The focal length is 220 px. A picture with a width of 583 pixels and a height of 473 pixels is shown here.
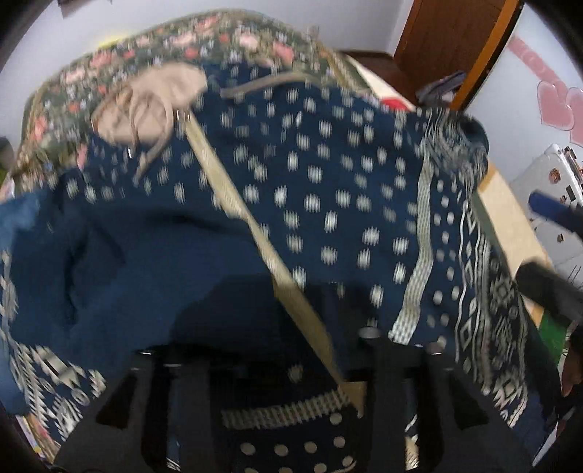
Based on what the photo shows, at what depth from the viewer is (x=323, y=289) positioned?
0.469ft

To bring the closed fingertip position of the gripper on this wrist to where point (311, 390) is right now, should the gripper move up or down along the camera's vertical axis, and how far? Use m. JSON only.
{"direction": "down", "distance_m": 0.064}

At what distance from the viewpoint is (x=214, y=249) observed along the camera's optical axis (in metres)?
0.142

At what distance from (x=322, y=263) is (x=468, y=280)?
5.25 inches

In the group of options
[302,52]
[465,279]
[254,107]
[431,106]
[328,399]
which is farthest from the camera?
[431,106]

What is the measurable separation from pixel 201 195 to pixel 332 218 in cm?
10.0

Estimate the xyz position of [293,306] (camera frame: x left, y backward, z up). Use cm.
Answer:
(0.0, -13.9, -4.6)

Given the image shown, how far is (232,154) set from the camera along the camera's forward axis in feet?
0.545

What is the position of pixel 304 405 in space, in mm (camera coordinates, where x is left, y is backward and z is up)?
(-8, -110, -108)

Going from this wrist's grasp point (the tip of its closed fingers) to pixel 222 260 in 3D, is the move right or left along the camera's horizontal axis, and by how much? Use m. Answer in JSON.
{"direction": "left", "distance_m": 0.045}

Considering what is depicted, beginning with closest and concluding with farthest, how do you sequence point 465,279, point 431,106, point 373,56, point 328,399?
point 328,399, point 465,279, point 431,106, point 373,56

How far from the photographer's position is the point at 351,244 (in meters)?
0.156

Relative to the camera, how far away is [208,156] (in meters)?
0.165

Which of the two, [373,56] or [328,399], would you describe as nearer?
[328,399]

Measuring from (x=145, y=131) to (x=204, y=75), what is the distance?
91 mm

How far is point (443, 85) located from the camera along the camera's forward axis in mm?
929

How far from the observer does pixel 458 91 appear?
68.0cm

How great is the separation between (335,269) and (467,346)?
0.397ft

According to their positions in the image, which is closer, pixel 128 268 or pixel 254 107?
pixel 128 268

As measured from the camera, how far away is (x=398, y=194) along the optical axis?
0.178 meters

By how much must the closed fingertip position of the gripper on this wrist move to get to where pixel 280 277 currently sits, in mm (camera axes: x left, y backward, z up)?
(7, -13, 7)

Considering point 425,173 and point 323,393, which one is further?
point 425,173

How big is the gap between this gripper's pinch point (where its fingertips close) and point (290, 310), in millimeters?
16

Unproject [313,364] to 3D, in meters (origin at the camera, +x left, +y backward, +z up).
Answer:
(-0.013, -0.125, -0.083)

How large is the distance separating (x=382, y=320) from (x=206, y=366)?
10.9 centimetres

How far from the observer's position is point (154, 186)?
156mm

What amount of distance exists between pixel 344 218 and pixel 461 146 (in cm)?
24.8
